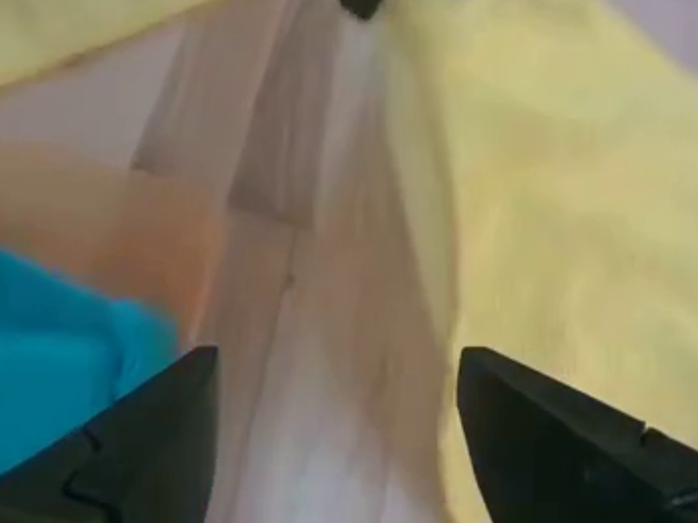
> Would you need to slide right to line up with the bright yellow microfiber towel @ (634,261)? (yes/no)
Yes.
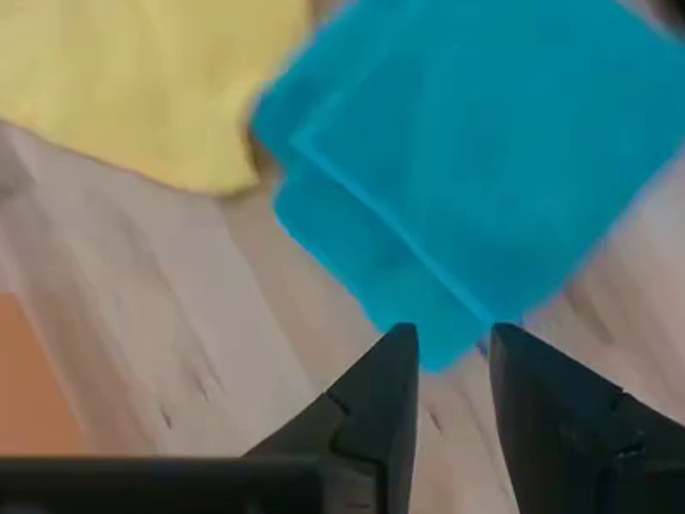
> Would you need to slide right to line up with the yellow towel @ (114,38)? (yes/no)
No.
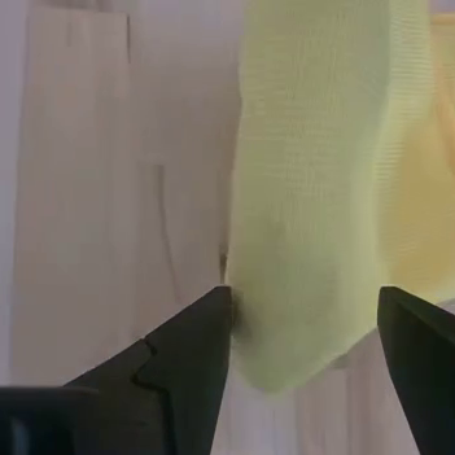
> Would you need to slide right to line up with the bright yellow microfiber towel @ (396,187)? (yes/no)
Yes.
